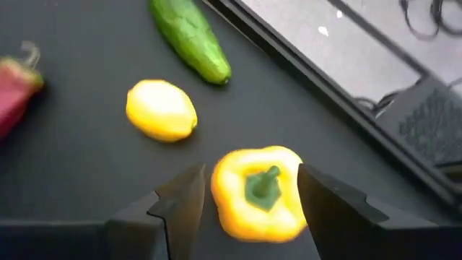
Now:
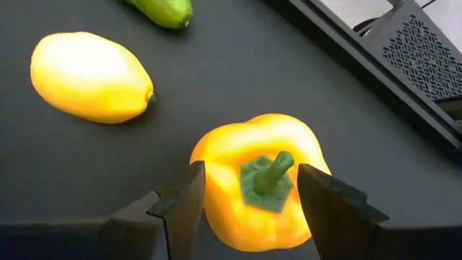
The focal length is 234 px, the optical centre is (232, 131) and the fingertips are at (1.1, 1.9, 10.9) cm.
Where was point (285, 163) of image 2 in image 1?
[274, 173]
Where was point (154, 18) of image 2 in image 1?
[205, 76]
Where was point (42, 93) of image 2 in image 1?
[131, 116]
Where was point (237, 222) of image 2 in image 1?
[241, 218]
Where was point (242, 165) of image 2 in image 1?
[247, 176]
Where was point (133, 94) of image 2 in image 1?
[184, 123]
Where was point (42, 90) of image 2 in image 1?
[131, 114]
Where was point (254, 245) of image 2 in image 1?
[251, 237]
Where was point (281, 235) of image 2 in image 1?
[271, 232]
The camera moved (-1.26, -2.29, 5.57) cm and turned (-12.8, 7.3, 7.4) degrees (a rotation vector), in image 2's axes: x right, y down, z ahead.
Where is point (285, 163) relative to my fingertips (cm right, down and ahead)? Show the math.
Match in image 1: (274, 173)
Lens distortion: small
Corrected for the turn = (274, 173) rotated by (12.8, -7.3, -7.4) degrees = (245, 116)
Disparity in y = 116 - 163 = -47 px
Pixels from centre = 116 - 131 = -15 px
Depth = (focal length * move down - pixels from centre * move ahead) / disparity = (234 * (-2.29) - (-15) * 5.57) / (-47) = (-535.86 - (-83.55)) / (-47) = -452.31 / (-47) = 9.6 cm
Right of the camera = (x - centre x) * depth / focal length = (285 - 232) * 9.6 / 234 = 2.2 cm
Down from the camera = (y - centre y) * depth / focal length = (163 - 131) * 9.6 / 234 = 1.3 cm
Offset = (right, down, depth) - fingertips = (2.2, 1.3, 9.6) - (1.1, 1.9, 10.9) = (1.1, -0.6, -1.3) cm
Between the fingers? yes
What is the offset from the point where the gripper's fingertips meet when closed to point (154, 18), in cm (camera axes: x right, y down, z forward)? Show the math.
Match in image 1: (205, 76)
Lens distortion: small
Corrected for the turn = (205, 76) rotated by (12.8, -7.3, -7.4) degrees = (159, 21)
Disparity in x = 159 - 154 = 5 px, too small to triangulate
Depth ~ 16.8 cm
Right of the camera = (x - centre x) * depth / focal length = (154 - 232) * 16.8 / 234 = -5.6 cm
Down from the camera = (y - centre y) * depth / focal length = (18 - 131) * 16.8 / 234 = -8.1 cm
Offset = (right, down, depth) - fingertips = (-5.6, -8.1, 16.8) - (1.1, 1.9, 10.9) = (-6.7, -10.0, 5.9) cm
Between the fingers? no
